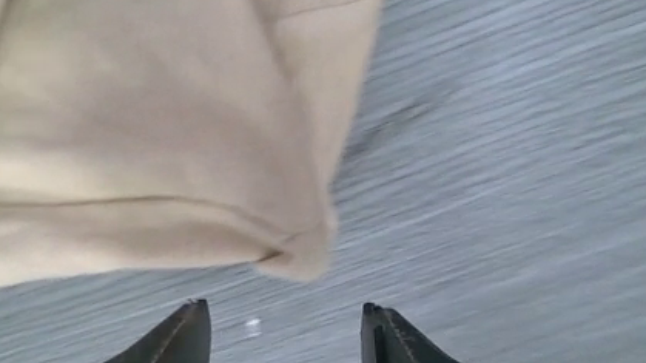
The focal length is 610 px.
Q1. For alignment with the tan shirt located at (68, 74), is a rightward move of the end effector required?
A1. No

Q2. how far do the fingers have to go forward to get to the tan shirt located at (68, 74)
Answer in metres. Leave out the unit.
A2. 0.067

